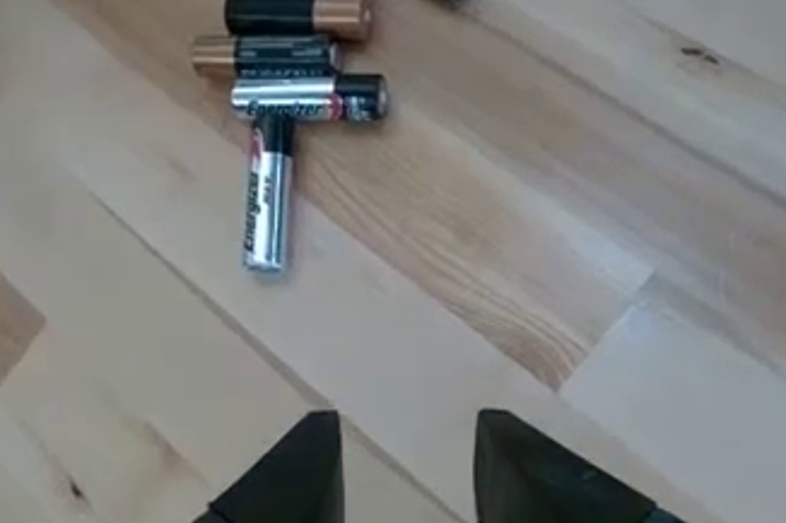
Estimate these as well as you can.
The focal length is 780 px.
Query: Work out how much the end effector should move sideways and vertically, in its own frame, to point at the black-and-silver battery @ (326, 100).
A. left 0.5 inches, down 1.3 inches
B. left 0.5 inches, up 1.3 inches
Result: B
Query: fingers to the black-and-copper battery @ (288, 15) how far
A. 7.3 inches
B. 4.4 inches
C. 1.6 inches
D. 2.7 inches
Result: A
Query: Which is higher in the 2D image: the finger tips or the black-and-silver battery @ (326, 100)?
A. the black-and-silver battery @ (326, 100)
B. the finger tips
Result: A
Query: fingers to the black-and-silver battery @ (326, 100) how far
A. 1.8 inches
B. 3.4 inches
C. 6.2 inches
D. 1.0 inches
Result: C
